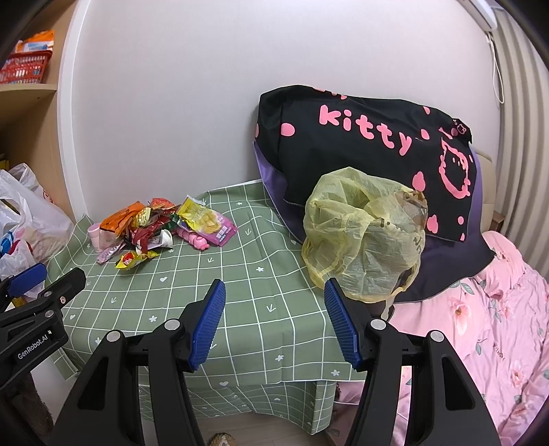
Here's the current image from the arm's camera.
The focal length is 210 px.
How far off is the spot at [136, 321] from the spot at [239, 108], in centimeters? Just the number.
52.5
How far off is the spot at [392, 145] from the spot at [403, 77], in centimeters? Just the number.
37.1
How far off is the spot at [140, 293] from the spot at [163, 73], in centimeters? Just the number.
52.0
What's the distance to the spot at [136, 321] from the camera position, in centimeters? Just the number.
26.4
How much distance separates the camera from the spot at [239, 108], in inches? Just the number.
18.9
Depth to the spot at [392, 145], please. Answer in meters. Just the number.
0.470
